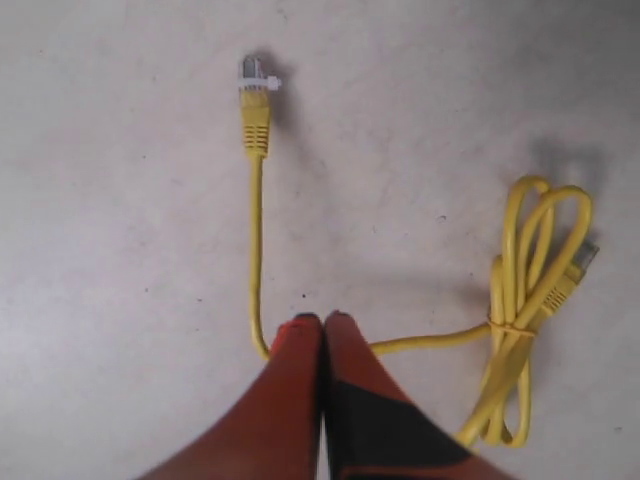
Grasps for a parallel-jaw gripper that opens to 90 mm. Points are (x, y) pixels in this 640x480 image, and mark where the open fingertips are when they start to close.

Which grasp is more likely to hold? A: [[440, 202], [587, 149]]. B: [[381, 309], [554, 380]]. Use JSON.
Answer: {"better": "B", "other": "slips"}

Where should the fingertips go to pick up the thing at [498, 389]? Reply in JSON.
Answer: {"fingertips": [[439, 285], [566, 363]]}

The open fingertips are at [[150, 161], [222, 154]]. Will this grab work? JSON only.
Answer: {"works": false, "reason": "misses"}

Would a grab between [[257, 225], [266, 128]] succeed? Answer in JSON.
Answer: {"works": false, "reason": "too_narrow"}

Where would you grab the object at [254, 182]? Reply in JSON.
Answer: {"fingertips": [[223, 213], [291, 211]]}

